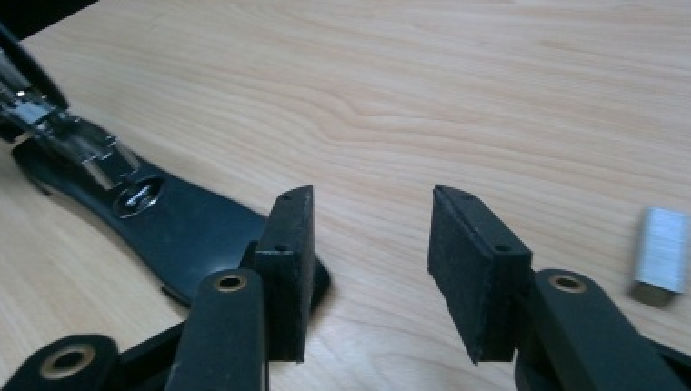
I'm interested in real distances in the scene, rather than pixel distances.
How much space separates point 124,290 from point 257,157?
0.096m

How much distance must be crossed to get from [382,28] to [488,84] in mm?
110

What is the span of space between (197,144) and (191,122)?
0.089 ft

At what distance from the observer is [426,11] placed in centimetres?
31.1

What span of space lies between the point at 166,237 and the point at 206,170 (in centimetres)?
6.2

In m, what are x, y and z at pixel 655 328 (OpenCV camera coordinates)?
(0.102, 0.044, 0.131)

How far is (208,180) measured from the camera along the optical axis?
0.725 ft

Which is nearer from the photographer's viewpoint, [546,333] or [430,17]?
[546,333]

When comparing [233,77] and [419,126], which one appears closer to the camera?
[419,126]

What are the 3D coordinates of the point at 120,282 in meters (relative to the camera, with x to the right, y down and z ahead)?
(-0.105, 0.041, 0.183)

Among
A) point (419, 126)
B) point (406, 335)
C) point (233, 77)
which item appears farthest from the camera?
point (233, 77)

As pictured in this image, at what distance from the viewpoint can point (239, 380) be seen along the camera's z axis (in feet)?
0.159

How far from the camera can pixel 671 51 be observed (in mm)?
225

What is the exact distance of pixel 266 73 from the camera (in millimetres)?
290

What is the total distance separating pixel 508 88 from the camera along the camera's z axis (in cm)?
22.9

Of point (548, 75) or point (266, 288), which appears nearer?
point (266, 288)

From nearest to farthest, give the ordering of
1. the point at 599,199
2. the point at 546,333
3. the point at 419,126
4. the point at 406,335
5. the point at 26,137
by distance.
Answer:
the point at 546,333
the point at 406,335
the point at 599,199
the point at 419,126
the point at 26,137

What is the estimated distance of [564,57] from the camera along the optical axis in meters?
0.239

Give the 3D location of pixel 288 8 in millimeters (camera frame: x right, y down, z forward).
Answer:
(-54, -175, 366)

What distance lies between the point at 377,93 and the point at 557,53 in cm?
11.3

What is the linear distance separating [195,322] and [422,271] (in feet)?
0.374

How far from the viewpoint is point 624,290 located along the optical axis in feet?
0.462

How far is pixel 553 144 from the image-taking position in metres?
0.193
